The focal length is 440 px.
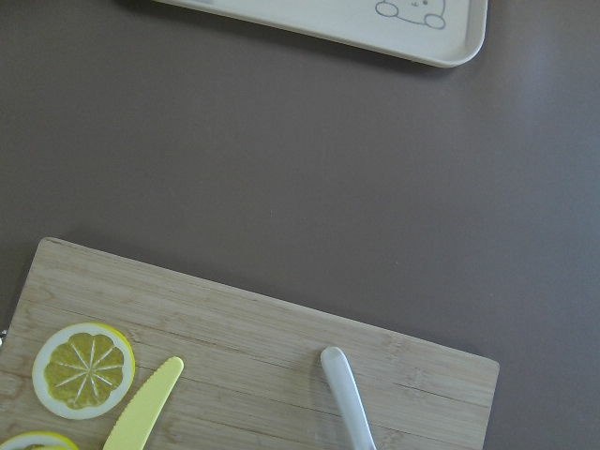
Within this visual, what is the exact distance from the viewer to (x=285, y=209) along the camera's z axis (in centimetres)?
32.1

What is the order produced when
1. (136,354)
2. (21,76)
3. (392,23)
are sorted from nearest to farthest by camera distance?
1. (136,354)
2. (21,76)
3. (392,23)

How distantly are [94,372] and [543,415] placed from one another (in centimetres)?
33.0

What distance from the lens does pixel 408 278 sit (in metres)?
0.332

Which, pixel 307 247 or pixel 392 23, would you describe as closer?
pixel 307 247

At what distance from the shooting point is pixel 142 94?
0.310 metres

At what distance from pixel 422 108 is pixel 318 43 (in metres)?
0.096

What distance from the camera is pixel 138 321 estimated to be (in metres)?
0.279

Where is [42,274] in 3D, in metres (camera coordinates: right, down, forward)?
(-0.161, 0.029, 0.272)

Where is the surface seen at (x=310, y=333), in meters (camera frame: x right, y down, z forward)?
(0.007, 0.073, 0.300)

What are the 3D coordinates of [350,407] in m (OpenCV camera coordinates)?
(0.032, 0.117, 0.283)

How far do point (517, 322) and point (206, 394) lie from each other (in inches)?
9.57

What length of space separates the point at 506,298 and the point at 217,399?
23.2cm

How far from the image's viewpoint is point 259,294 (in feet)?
0.974

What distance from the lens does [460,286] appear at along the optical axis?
0.339m

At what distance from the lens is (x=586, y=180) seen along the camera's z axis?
0.368 metres

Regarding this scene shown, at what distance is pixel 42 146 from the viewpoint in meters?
0.295

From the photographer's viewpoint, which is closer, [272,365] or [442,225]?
[272,365]

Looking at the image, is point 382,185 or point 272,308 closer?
point 272,308

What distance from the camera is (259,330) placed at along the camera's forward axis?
293mm

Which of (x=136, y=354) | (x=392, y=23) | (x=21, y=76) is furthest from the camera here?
(x=392, y=23)

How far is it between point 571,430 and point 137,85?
423 millimetres

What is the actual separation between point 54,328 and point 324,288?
17.8 cm
